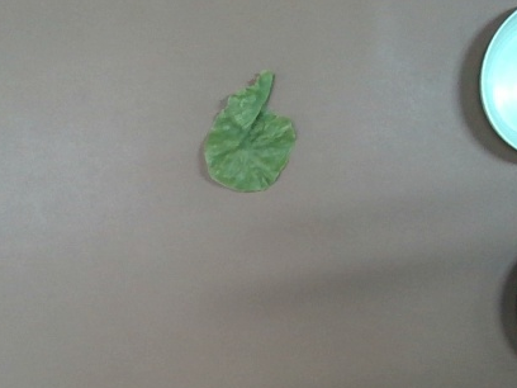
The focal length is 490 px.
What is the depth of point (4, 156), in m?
0.622
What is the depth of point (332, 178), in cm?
63.1
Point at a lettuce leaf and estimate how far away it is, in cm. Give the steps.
Position in the image: (251, 140)
Edge pixels: (217, 114), (291, 151)
Apparent size = sqrt((291 - 217)**2 + (151 - 114)**2) = 83 px
Actual size ~ 10.4 cm
Distance = focal length * actual size / apparent size = 490 * 10.4 / 83 = 61.4 cm
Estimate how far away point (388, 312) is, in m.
0.649
